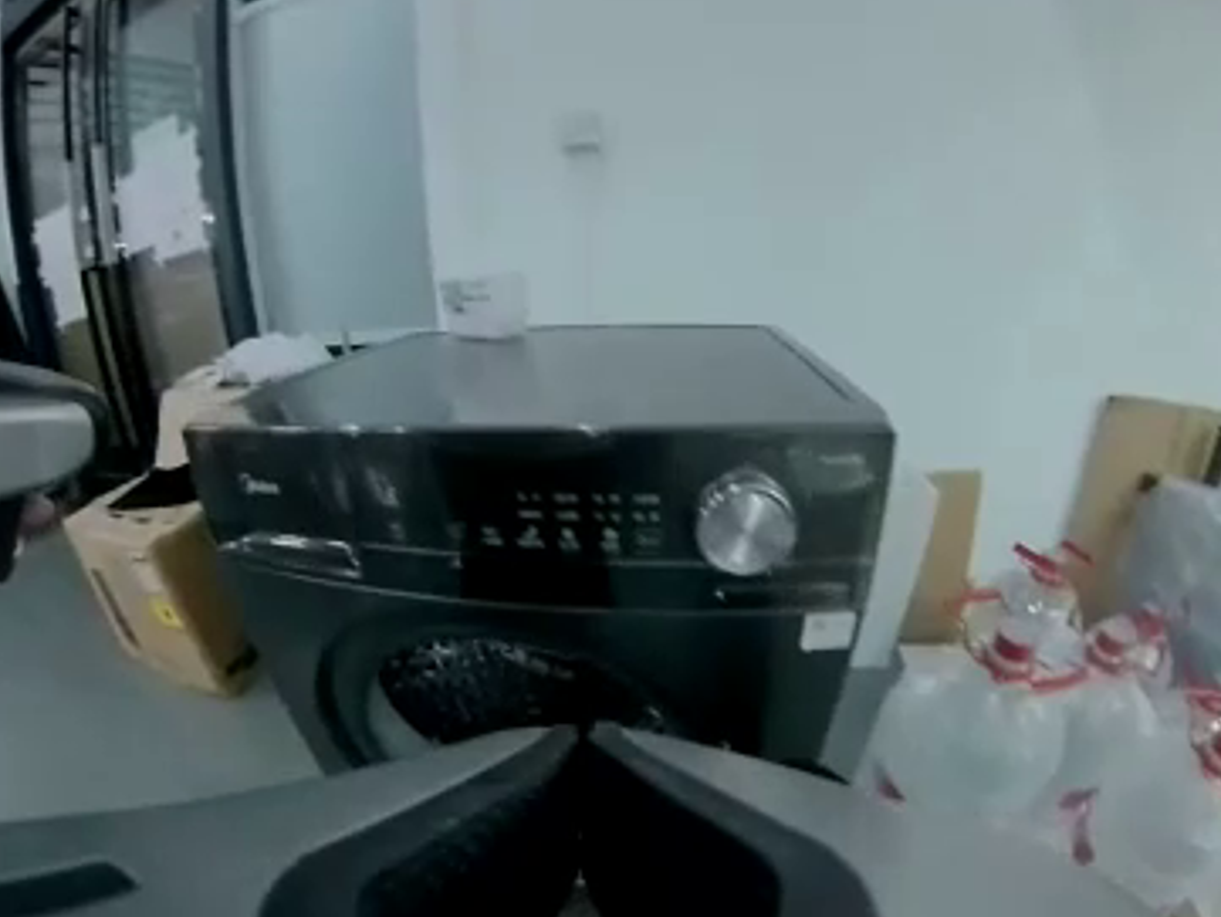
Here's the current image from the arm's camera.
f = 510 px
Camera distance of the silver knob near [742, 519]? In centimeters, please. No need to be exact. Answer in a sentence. The distance between the lens and the silver knob near [742, 519] is 32 cm.
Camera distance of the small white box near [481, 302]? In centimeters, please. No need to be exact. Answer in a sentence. The distance between the lens and the small white box near [481, 302] is 69 cm.
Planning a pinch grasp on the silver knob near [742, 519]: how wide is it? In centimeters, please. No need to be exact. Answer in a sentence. Measured across, the silver knob near [742, 519] comes to 7 cm.
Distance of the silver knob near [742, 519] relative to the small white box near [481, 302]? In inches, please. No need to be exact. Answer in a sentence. As the crow flies, the small white box near [481, 302] to the silver knob near [742, 519] is 21 in.
